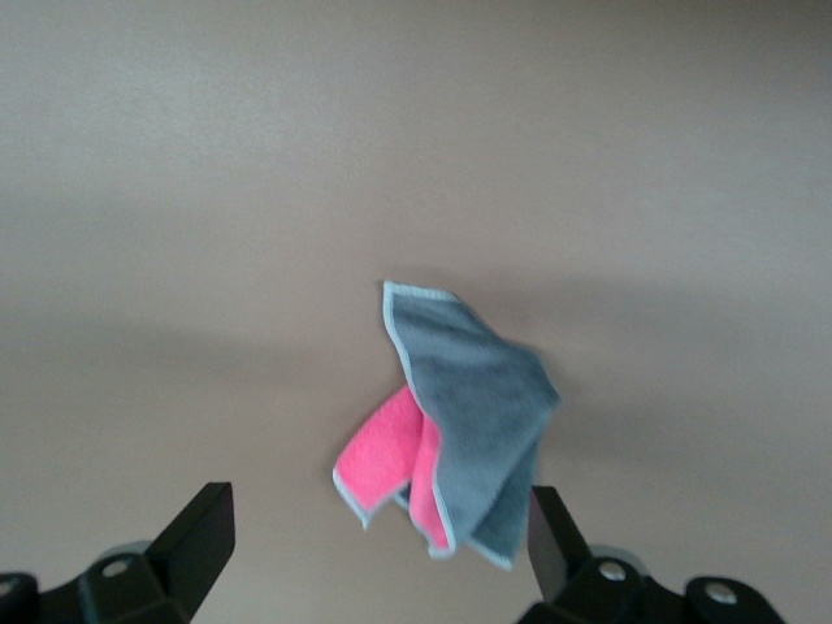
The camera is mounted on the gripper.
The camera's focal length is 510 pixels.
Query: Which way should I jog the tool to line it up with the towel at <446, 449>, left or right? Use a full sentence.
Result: For alignment with the towel at <446, 449>, the direction of travel is right.
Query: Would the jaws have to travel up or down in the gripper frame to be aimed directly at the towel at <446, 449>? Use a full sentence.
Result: In the gripper frame, pointing straight at the towel at <446, 449> requires the gripper to move down.
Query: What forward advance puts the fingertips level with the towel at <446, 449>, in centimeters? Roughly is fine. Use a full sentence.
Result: Only counting the approach direction, the towel at <446, 449> is forward of the fingertip plane by 15 cm.
